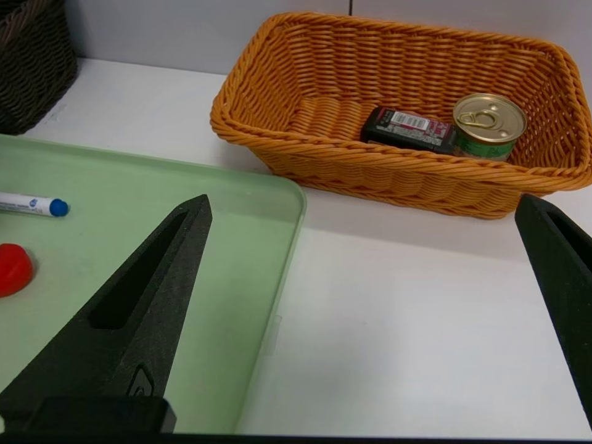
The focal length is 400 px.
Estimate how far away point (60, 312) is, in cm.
30.1
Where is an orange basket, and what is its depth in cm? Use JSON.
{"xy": [325, 66], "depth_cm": 42.8}
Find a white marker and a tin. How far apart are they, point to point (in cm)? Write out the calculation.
White marker: at (51, 207), depth ≈ 34.4 cm
Tin: at (489, 119), depth ≈ 36.9 cm
Difference across the image ≈ 39.8 cm
Depth difference = 36.9 - 34.4 = 2.5 cm
Total distance = √(difference across the image² + depth difference²) = √(39.8² + 2.5²) = 39.9 cm
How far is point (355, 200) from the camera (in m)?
0.372
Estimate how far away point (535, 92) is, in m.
0.383
